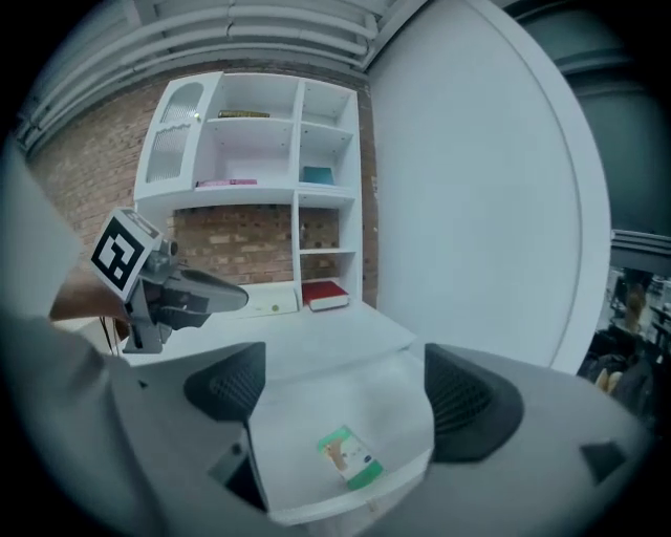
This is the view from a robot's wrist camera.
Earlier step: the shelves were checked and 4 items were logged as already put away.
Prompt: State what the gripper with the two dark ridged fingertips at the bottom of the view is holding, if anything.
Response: Nothing, it's empty

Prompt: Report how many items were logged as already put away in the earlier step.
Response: 4 items

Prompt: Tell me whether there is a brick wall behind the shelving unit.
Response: Yes, a brick wall is visible behind the shelving unit.

Prompt: Compare the depth of the surface at column 285, row 184 and the open white drawer at column 316, row 410. Which is farther?
Response: The surface at column 285, row 184.

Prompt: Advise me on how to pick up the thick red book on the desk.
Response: Grip it firmly across its closed covers and keep it level so it doesn't fall open.

